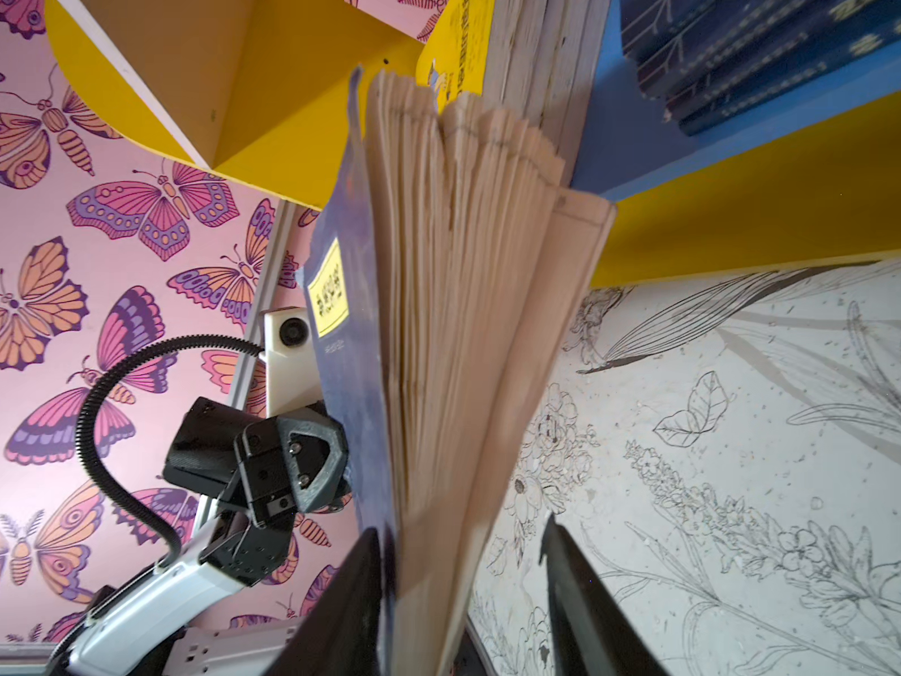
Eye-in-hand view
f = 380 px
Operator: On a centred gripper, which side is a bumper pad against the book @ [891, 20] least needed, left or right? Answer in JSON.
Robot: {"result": "left"}
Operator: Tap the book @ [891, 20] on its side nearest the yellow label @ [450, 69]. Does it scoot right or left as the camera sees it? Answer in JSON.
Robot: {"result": "right"}
